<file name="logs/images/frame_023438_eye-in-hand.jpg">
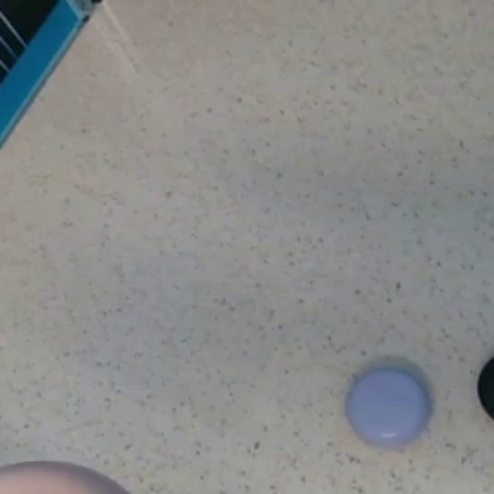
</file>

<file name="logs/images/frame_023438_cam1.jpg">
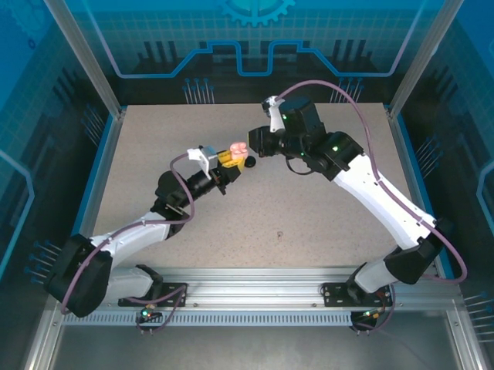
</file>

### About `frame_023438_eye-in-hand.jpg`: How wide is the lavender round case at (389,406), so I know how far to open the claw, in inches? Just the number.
1.9

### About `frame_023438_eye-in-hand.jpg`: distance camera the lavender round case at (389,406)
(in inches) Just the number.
16.6

